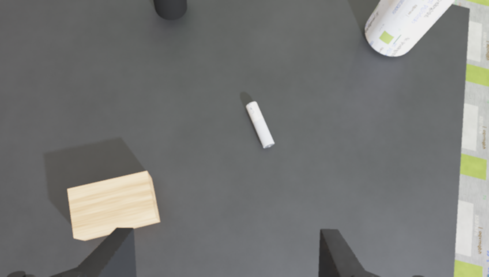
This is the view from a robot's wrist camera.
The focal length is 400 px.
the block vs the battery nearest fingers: The block.
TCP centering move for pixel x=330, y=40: Right: 0.090m / up: 0.095m.
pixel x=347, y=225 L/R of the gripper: Right.
